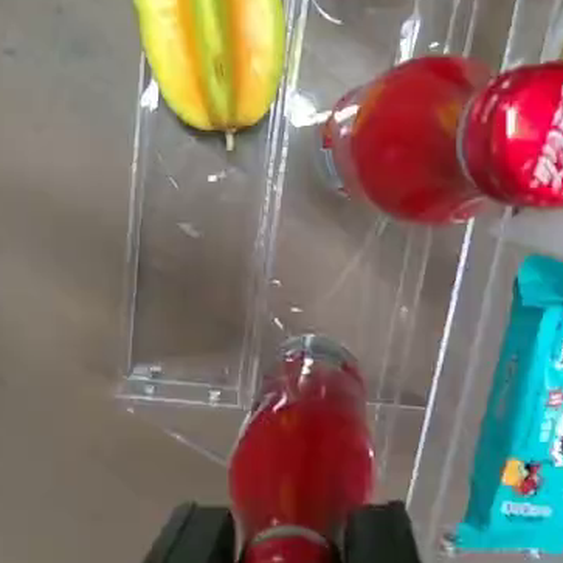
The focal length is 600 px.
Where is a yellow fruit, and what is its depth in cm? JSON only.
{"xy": [210, 17], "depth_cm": 27.2}
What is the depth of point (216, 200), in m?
0.361
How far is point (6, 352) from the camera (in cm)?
36.8
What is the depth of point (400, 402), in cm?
41.6
